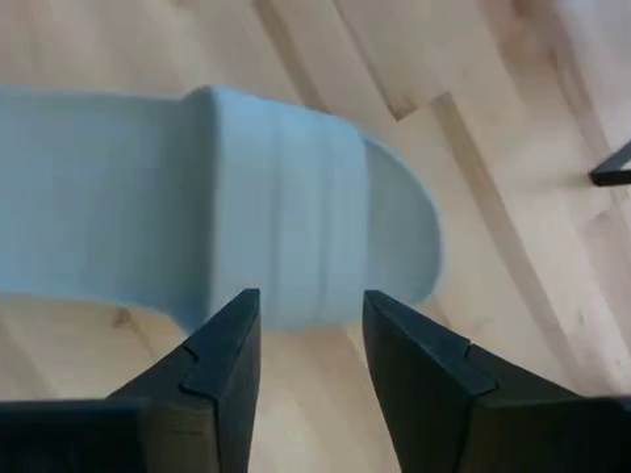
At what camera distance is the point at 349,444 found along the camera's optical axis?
0.813 ft

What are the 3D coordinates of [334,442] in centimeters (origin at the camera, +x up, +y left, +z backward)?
(-11.7, -1.0, -24.4)

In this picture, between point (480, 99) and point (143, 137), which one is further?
point (480, 99)

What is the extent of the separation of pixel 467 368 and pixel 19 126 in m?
0.185

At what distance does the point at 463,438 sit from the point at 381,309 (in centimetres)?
3.5

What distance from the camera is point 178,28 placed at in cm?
20.3

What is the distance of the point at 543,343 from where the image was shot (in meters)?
0.299

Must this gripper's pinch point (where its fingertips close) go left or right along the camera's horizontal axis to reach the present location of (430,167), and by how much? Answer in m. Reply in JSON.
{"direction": "right", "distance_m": 0.065}

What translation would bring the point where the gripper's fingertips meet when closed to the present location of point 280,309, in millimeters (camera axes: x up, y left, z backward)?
(-10, 16, -61)

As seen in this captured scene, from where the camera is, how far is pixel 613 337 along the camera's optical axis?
324mm

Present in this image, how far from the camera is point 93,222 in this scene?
17.5 centimetres

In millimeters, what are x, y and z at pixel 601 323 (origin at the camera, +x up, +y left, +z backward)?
(-62, -202, -319)

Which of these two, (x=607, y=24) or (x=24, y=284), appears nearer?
(x=24, y=284)

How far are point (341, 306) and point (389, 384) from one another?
93mm

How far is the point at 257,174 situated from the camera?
0.535 feet

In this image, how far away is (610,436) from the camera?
4.2 centimetres

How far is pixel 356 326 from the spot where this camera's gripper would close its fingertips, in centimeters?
14.1

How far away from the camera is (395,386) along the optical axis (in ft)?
0.290

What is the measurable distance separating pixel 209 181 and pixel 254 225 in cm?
2.4

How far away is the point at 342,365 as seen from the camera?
244mm

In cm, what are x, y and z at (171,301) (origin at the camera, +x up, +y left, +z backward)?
(-2.7, 6.0, -17.6)

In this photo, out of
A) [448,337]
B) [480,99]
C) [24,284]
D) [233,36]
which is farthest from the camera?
[480,99]

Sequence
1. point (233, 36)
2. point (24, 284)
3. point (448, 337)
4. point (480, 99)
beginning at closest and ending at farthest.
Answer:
1. point (448, 337)
2. point (24, 284)
3. point (233, 36)
4. point (480, 99)

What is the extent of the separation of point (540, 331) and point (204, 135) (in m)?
0.257

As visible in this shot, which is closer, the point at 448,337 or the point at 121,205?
the point at 448,337

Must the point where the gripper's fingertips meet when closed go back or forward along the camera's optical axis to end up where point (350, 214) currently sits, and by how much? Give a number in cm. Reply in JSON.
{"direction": "forward", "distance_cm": 7.3}

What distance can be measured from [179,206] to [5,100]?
0.269 feet
